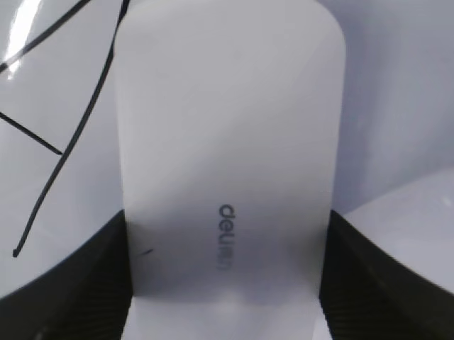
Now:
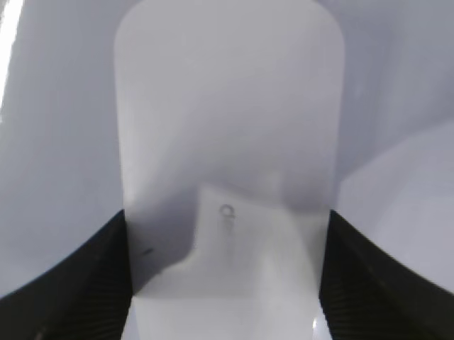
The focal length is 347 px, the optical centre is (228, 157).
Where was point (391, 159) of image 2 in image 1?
out of view
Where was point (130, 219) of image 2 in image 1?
on the gripper
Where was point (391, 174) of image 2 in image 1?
out of view
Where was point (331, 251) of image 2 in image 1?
on the gripper
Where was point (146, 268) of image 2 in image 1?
moved
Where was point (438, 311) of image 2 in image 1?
on the gripper
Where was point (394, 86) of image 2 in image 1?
out of view
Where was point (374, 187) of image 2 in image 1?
out of view
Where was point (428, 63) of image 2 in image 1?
out of view
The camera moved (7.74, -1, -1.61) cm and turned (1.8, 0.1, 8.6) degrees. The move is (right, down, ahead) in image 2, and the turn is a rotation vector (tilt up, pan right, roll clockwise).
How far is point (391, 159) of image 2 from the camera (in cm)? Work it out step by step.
Match in image 1: out of view, so can't triangulate
Depth by eye ~ 14.1 cm
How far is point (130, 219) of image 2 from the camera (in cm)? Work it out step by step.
Match in image 1: it moves with the camera, so can't triangulate
Depth by eye ~ 10.4 cm
